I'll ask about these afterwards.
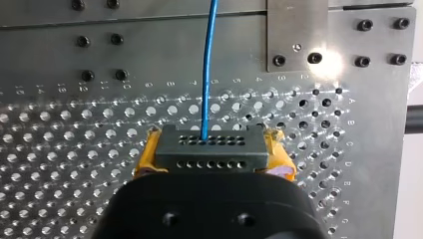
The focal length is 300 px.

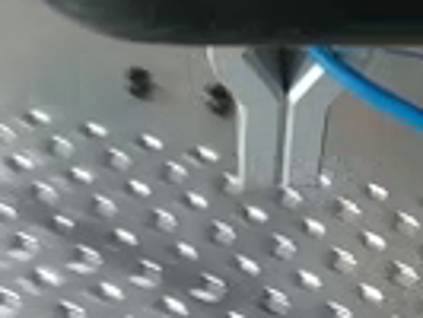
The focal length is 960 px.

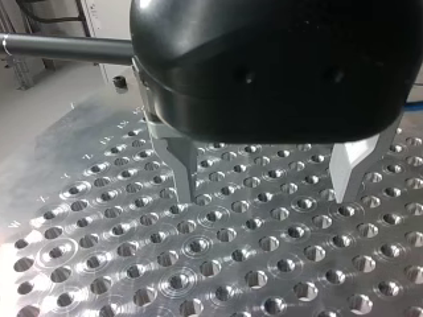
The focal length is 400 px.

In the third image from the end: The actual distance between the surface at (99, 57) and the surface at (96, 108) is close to 47 mm.
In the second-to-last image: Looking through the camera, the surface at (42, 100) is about 340 mm away.
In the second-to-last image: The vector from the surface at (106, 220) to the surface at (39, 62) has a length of 72 mm.
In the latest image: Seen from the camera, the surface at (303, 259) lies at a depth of 166 mm.
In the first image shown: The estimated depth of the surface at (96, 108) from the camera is 281 mm.
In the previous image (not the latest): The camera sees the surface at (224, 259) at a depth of 309 mm.
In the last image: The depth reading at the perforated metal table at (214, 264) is 169 mm.
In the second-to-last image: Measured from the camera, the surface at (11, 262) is 301 mm away.
